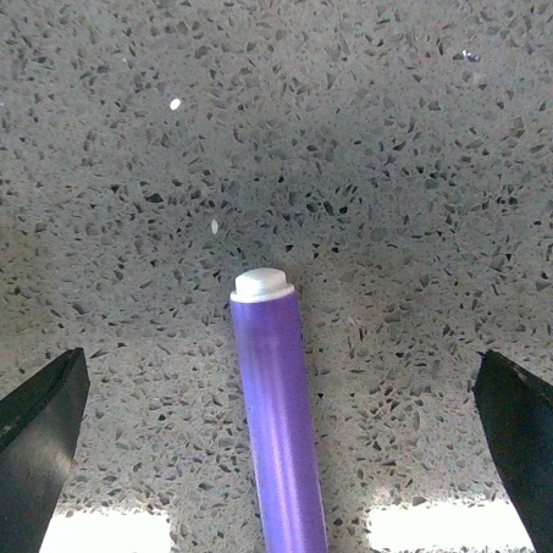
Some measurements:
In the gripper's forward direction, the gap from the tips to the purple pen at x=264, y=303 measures 13 millimeters.
